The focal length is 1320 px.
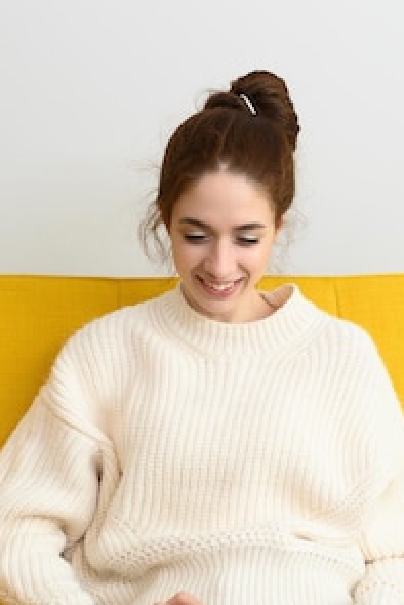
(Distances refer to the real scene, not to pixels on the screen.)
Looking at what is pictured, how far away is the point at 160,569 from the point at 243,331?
0.34m

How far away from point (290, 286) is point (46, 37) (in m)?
0.67

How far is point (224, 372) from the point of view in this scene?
1.79 meters

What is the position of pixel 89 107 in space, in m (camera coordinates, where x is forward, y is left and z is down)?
(2.25, 0.19, -0.33)

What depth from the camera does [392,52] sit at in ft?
7.51

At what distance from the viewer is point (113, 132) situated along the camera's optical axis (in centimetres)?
225

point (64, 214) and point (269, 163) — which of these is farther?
point (64, 214)

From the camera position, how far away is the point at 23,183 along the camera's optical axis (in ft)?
7.40

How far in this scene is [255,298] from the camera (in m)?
1.85

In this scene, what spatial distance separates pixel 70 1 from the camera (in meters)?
2.22

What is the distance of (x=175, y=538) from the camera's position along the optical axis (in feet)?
5.54

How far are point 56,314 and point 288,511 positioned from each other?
48 cm

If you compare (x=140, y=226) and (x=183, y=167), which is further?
(x=140, y=226)

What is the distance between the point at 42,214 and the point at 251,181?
0.64 metres

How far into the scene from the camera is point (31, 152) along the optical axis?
225 cm

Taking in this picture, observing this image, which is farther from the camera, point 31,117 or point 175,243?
point 31,117

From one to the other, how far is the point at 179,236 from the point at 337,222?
631 mm

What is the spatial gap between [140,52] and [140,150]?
0.53 ft

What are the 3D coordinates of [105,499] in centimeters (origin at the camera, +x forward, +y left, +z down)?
(177, 13, 27)

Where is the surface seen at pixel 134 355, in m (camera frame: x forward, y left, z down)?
(1.82, 0.09, 0.07)

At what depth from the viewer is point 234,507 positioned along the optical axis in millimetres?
1702
